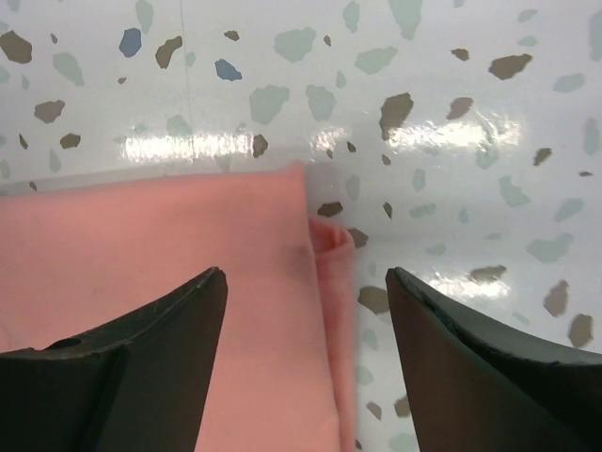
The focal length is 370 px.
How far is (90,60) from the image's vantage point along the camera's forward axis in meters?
0.21

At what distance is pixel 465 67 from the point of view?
182 mm

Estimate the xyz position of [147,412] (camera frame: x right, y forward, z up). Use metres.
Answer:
(-0.035, 0.080, -0.039)

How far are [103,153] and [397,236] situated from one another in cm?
17.7

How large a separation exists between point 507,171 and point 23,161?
28.0 cm

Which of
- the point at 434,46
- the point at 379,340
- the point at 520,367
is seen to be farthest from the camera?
the point at 379,340

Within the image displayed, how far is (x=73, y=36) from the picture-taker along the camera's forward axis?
0.20 m

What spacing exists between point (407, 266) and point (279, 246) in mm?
75

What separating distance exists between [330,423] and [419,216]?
5.00 inches

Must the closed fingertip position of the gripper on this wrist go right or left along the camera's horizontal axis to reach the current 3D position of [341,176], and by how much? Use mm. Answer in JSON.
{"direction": "right", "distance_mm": 20}

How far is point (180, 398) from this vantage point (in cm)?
9.9

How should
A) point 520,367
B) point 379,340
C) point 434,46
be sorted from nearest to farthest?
1. point 520,367
2. point 434,46
3. point 379,340

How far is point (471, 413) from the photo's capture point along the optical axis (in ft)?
0.25

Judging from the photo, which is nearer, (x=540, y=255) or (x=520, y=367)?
(x=520, y=367)

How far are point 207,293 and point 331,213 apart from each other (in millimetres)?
99

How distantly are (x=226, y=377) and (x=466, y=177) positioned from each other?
169 millimetres

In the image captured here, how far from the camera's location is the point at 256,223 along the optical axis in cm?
18.0

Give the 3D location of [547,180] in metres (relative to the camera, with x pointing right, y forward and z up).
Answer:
(0.123, 0.188, 0.026)

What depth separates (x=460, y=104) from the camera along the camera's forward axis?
18.6 centimetres

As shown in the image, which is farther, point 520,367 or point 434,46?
point 434,46

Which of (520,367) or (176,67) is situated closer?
(520,367)

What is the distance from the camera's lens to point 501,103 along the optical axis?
0.18m

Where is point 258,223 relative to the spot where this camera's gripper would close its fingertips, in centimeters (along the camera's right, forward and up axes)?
(-2.3, 3.1, 2.2)

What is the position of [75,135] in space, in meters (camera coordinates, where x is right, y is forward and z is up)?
(-0.138, 0.216, 0.057)

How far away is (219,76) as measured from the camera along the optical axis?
0.20 m

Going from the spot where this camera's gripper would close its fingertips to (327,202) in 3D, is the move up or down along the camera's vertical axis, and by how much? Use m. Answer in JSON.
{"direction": "up", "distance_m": 0.034}

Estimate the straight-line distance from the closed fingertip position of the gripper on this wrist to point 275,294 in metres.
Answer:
0.04
